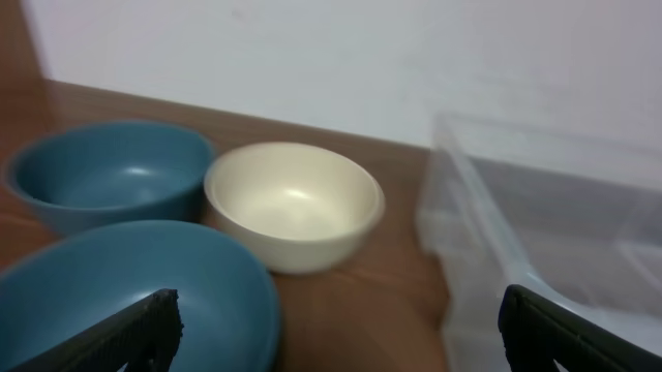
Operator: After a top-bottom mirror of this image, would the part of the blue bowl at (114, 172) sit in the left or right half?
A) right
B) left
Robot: B) left
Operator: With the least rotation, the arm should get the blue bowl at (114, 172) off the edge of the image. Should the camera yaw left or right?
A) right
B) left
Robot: A) right
